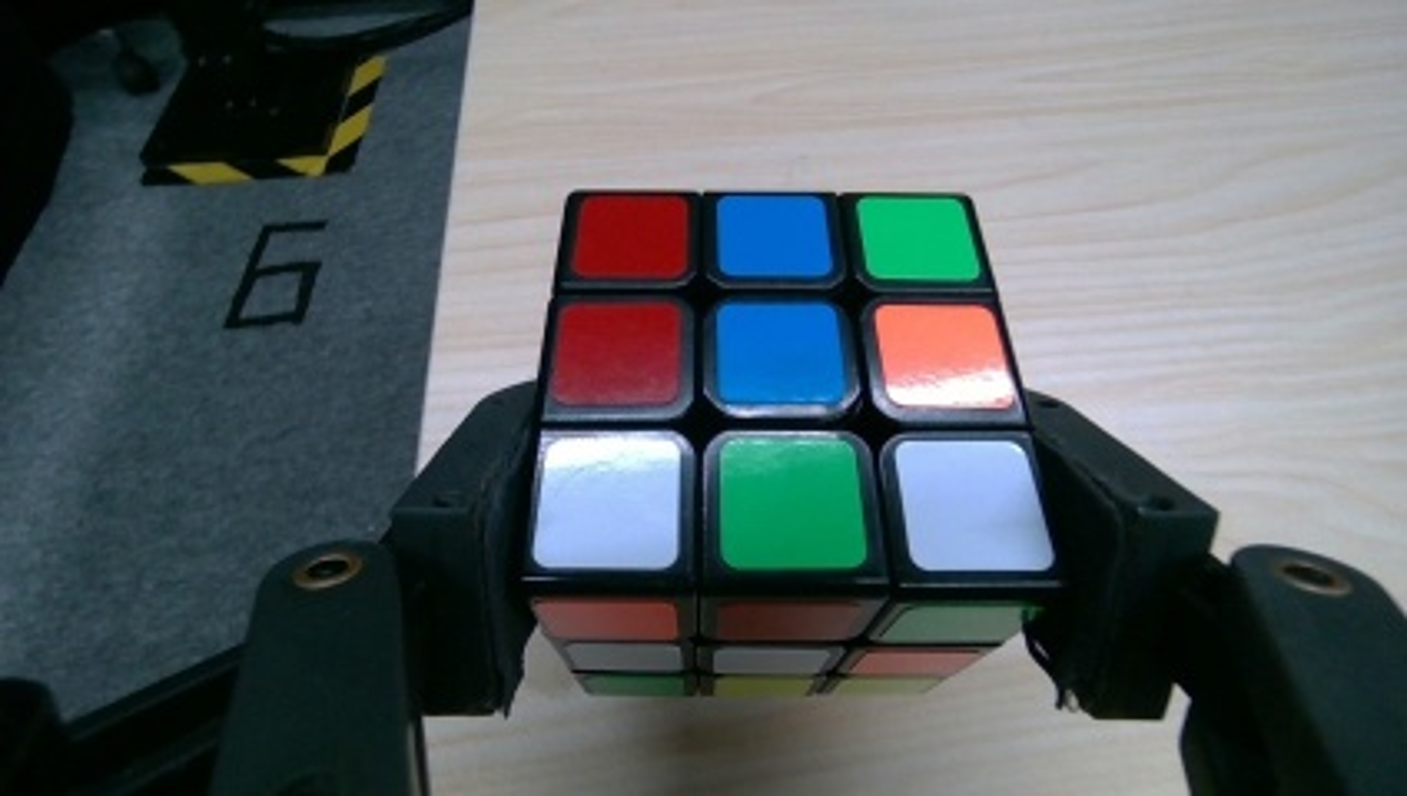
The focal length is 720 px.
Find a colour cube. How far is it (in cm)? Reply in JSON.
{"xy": [788, 538], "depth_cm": 7.1}
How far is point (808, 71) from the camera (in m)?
0.268
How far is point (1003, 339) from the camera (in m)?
0.083
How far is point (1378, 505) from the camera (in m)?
0.170
